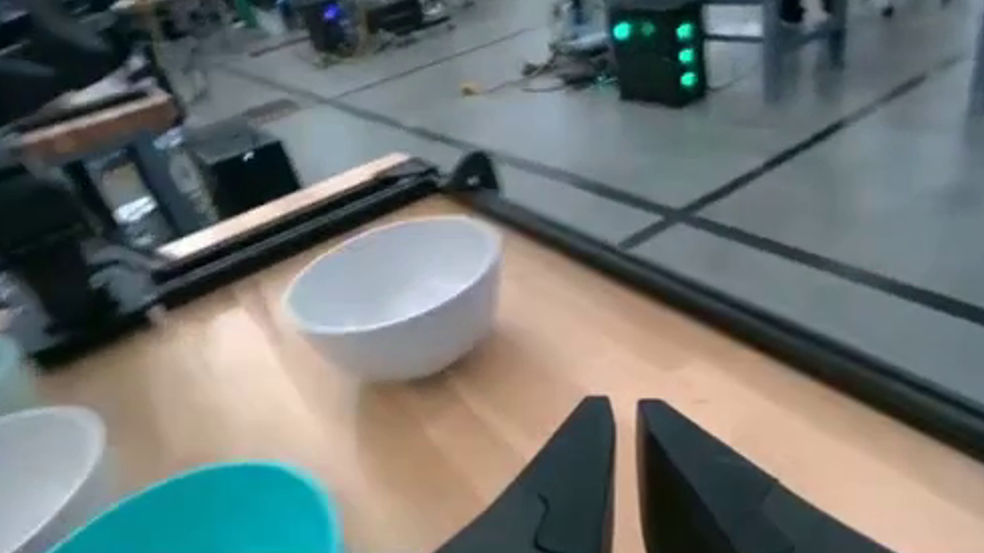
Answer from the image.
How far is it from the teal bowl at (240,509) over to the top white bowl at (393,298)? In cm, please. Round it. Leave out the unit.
25
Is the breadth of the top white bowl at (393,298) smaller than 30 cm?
Yes.
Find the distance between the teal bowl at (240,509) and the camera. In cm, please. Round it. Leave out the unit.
31
